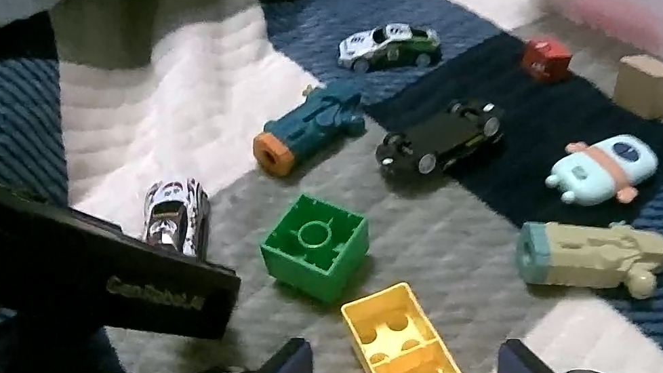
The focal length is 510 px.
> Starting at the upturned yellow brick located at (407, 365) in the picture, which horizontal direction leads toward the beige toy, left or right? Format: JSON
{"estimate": "right"}
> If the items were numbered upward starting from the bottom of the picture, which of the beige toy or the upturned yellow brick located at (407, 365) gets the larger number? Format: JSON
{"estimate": "the beige toy"}
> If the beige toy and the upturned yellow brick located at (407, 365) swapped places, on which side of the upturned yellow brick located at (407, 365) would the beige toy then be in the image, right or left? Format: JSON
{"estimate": "left"}
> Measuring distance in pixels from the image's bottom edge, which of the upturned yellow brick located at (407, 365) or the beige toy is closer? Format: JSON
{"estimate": "the upturned yellow brick"}
